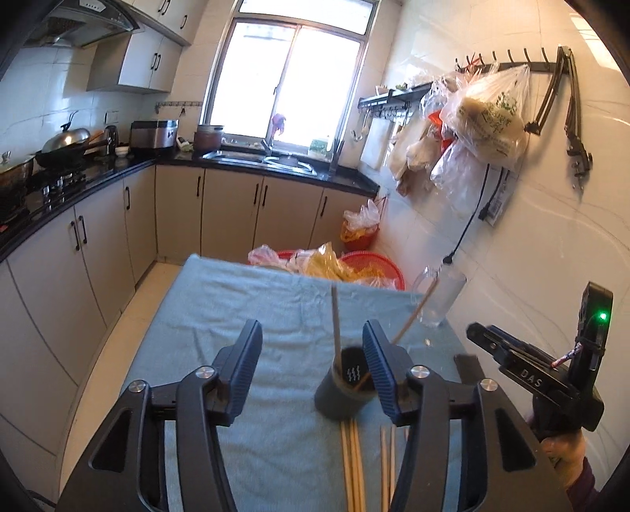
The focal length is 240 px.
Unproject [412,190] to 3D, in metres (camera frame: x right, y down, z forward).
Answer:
(0.478, -0.345, 1.060)

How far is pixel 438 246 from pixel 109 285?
5.047 ft

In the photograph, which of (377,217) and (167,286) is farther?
(167,286)

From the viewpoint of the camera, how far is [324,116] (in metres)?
1.732

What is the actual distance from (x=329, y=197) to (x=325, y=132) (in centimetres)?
76.5

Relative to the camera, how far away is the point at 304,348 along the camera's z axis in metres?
0.421

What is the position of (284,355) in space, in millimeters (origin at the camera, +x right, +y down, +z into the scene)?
(-51, 160, 396)

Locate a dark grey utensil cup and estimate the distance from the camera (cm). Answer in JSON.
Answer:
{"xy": [341, 396], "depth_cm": 27.1}

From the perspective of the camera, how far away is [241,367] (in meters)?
0.086

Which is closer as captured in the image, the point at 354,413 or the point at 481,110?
the point at 354,413

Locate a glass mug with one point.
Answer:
[441,299]

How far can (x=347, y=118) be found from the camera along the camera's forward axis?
1.659 meters

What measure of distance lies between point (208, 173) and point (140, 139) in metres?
0.541

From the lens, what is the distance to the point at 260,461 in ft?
0.743

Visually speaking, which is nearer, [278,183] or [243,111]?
[278,183]

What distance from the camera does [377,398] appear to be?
0.356 metres

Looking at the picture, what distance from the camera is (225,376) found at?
0.254 ft

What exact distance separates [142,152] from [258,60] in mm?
1175

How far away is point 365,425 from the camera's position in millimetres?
308
